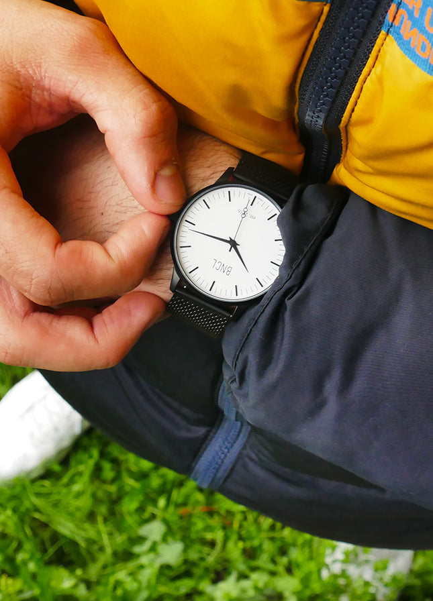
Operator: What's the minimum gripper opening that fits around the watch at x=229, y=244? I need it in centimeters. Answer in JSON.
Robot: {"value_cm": 3.8}
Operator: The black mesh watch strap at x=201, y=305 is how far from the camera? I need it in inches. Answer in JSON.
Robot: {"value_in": 11.7}
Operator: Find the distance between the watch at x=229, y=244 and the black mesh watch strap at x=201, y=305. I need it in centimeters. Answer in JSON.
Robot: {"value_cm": 2.3}
